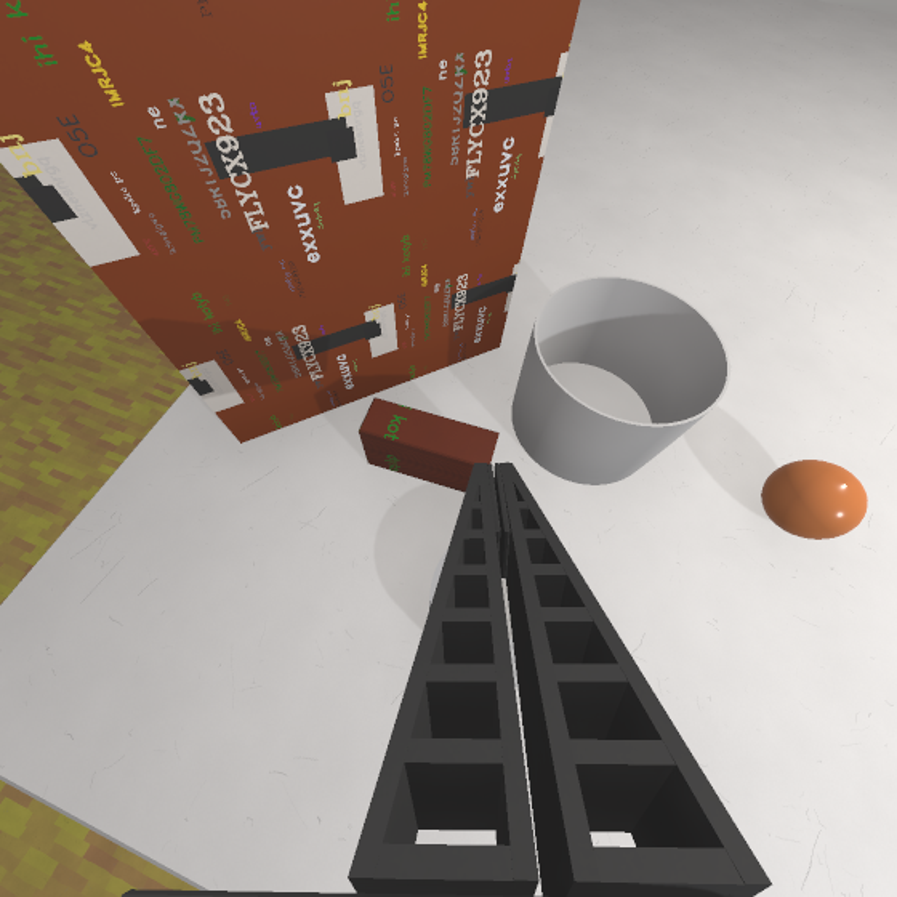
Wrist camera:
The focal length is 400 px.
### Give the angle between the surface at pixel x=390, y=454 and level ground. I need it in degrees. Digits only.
90

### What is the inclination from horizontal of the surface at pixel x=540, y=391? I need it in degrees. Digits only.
89

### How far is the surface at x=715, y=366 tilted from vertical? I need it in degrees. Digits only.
0

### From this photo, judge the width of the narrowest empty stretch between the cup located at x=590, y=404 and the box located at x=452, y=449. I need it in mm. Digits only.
22

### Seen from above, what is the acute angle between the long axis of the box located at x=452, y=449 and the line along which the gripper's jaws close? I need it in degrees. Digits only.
17

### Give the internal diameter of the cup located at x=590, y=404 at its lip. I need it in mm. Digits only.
87

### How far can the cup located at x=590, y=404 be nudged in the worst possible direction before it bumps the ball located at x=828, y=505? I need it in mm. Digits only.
53

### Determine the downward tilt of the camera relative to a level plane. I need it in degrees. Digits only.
62

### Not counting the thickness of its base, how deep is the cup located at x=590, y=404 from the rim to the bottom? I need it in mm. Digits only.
64

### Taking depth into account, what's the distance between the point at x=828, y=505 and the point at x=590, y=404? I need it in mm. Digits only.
120

